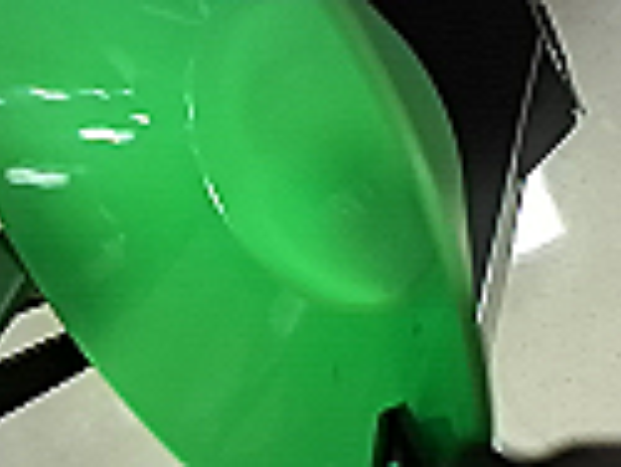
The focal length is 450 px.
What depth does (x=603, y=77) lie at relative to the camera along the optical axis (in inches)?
23.35

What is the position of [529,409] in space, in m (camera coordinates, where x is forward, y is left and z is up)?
(0.734, -0.371, -0.300)

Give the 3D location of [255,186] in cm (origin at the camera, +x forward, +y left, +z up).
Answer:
(19.5, 2.3, 2.0)

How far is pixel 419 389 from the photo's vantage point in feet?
0.407

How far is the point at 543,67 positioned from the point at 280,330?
12.69 inches

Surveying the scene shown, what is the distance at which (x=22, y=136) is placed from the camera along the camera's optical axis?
0.206 meters

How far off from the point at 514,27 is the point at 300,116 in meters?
0.292

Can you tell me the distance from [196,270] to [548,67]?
333 mm

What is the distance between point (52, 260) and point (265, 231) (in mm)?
98

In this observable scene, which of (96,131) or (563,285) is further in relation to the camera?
(563,285)

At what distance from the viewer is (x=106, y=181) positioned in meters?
0.210

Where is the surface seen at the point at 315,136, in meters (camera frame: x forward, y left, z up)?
(0.169, -0.002, 0.037)

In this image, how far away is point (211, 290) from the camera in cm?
20.8

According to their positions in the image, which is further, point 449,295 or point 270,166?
point 270,166

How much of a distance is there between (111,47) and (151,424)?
16.6cm

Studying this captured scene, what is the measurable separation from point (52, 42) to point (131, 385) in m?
0.150

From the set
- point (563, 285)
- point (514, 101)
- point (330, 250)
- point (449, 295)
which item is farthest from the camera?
point (563, 285)

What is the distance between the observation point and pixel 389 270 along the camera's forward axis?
0.166m

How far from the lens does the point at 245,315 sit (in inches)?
8.00

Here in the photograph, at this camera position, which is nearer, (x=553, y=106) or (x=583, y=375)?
(x=553, y=106)

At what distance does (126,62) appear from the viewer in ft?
0.632

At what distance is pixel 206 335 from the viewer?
206 mm

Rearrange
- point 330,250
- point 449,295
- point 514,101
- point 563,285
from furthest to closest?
point 563,285 → point 514,101 → point 330,250 → point 449,295
